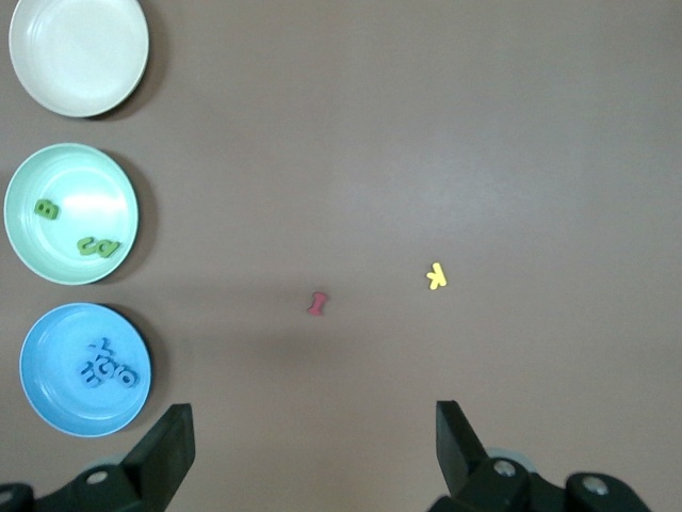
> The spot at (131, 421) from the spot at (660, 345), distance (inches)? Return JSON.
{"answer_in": 30.0}
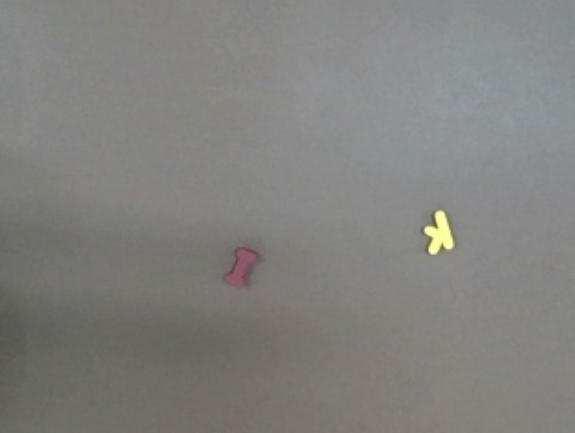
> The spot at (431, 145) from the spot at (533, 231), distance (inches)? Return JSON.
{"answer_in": 4.4}
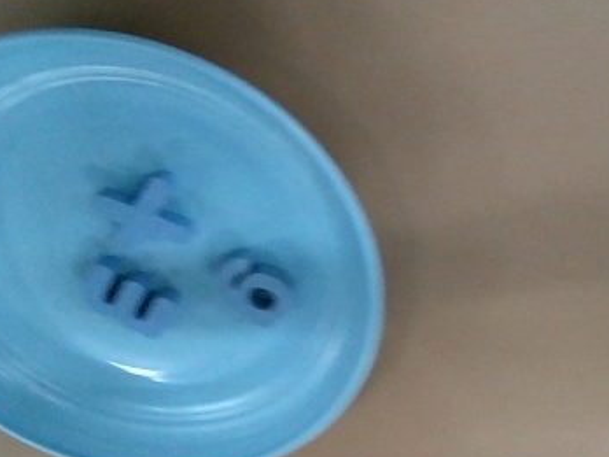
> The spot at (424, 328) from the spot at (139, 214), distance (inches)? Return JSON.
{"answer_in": 4.9}
